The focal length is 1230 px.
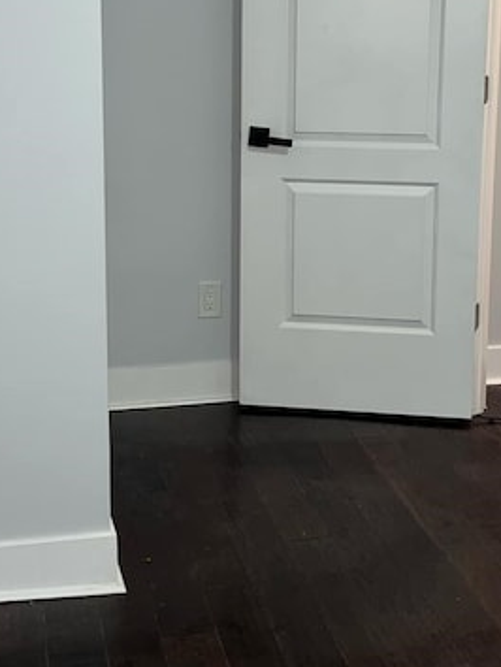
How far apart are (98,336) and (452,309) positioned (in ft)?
4.59

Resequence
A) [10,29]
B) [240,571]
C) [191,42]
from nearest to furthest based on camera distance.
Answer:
1. [10,29]
2. [240,571]
3. [191,42]

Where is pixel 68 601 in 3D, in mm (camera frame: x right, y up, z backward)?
(-421, -611, -2967)

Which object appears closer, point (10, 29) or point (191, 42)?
point (10, 29)

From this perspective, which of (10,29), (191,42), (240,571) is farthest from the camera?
(191,42)

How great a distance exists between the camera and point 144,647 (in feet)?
9.14

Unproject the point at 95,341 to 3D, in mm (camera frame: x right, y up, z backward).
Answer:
(-358, -16, -2865)

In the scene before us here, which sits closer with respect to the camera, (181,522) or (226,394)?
(181,522)

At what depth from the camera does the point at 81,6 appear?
262 cm

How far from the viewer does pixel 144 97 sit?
3855 millimetres

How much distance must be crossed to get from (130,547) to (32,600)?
32cm

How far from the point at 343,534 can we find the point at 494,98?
1442mm

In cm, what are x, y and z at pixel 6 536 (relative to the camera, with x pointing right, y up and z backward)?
(-57, -46, -295)

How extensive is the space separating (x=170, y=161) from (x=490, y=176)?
3.35ft

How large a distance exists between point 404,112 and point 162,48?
0.79 metres

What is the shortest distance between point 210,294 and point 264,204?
1.31 ft

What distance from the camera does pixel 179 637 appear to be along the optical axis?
2.82 meters

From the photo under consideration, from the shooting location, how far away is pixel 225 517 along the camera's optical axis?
3.37 metres

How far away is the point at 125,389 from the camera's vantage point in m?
4.09

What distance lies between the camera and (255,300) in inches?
155

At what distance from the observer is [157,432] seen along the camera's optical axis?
391cm

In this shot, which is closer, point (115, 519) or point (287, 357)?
point (115, 519)

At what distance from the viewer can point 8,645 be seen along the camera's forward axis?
2787 mm
